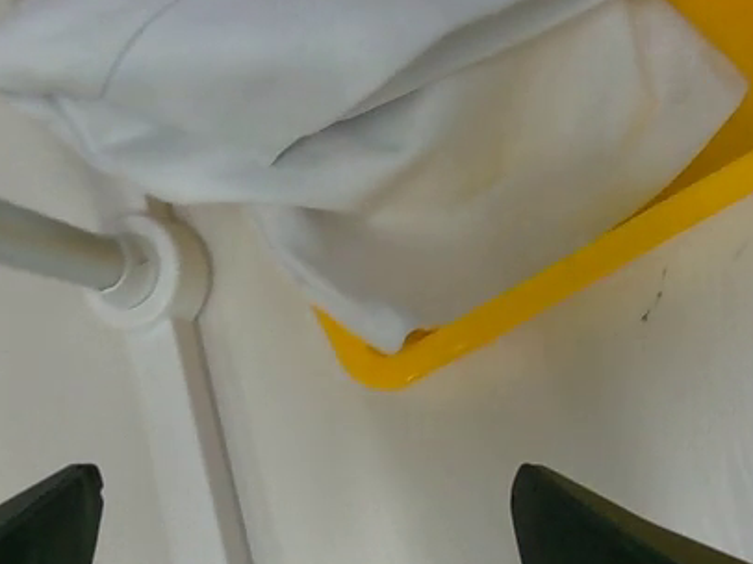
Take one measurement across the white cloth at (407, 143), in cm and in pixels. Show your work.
Real size ≈ 24.8 cm
Edges: (71, 143), (705, 143)
Size in pixels = 705 - 71 = 634 px
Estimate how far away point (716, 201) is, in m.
0.239
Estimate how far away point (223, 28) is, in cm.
23.8
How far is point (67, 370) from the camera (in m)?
0.387
